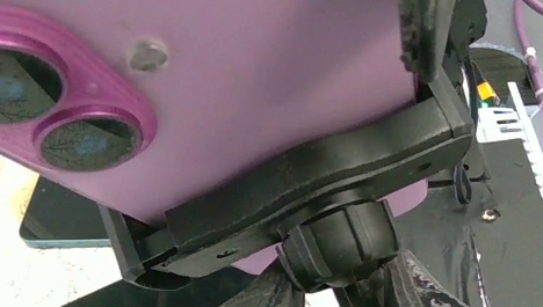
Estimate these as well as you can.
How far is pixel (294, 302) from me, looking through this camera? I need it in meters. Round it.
0.11 meters

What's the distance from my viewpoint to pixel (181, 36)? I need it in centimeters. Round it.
8 centimeters

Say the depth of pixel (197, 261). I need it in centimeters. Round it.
12 centimeters

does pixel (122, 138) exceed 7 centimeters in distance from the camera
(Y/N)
Y

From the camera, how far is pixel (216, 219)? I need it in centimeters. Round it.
11 centimeters

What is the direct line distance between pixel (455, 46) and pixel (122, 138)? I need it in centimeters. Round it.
29 centimeters

